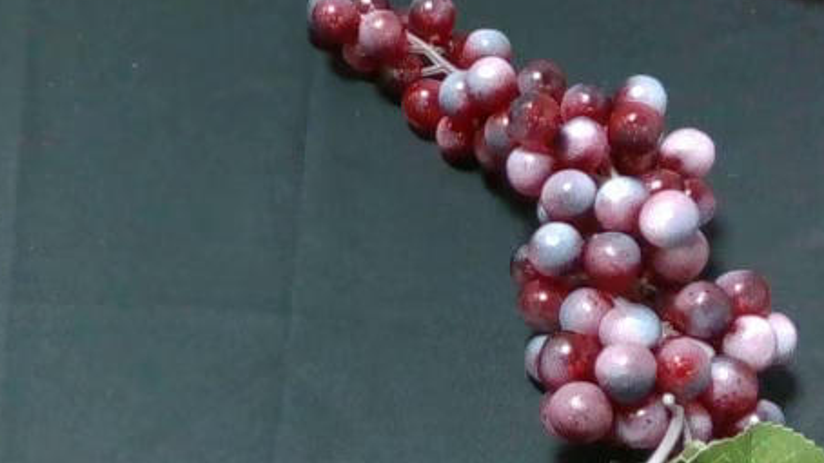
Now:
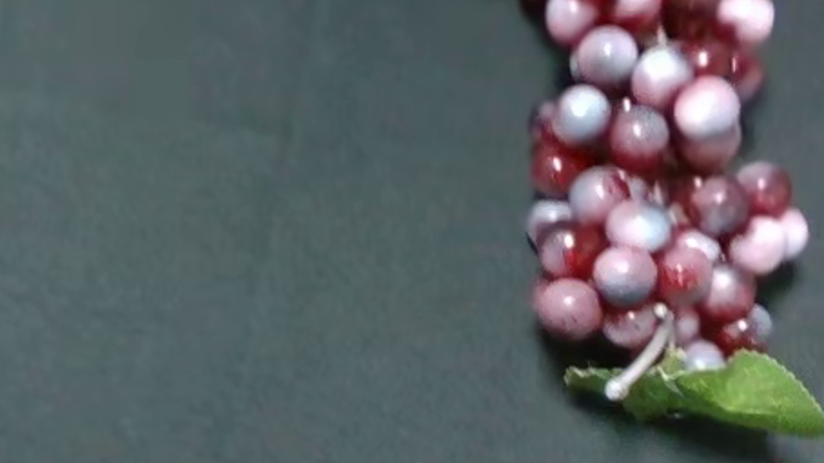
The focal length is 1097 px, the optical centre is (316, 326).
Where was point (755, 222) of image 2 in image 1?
[742, 320]
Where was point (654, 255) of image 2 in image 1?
[650, 348]
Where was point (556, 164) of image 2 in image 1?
[541, 296]
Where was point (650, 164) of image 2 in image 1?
[629, 278]
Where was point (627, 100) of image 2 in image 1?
[595, 232]
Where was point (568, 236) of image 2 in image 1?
[565, 346]
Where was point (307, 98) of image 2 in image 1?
[302, 280]
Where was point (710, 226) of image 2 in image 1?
[698, 328]
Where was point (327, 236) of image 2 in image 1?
[336, 397]
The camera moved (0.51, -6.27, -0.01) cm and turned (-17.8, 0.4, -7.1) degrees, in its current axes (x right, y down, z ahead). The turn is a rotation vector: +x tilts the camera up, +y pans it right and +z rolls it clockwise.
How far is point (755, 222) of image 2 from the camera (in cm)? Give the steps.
Match in image 1: (742, 320)
Lens distortion: small
With the camera's turn undone = (742, 320) rotated by (17.8, -0.4, 7.1) degrees = (771, 25)
Shift in y = 25 − 222 = -197 px
Pixels from centre = 25 − 326 = -301 px
Depth = (focal length × move down − pixels from centre × move ahead) / shift = (1097 × (-6.27) − (-301) × (-0.01)) / (-197) = (-6878.19 − 3.01) / (-197) = -6881.2 / (-197) = 34.9 cm
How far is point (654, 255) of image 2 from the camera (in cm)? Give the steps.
Match in image 1: (650, 348)
Lens distortion: small
With the camera's turn undone = (650, 348) rotated by (17.8, -0.4, 7.1) degrees = (670, 42)
Shift in y = 42 − 255 = -213 px
Pixels from centre = 42 − 326 = -284 px
Depth = (focal length × move down − pixels from centre × move ahead) / shift = (1097 × (-6.27) − (-284) × (-0.01)) / (-213) = (-6878.19 − 2.84) / (-213) = -6881.03 / (-213) = 32.3 cm
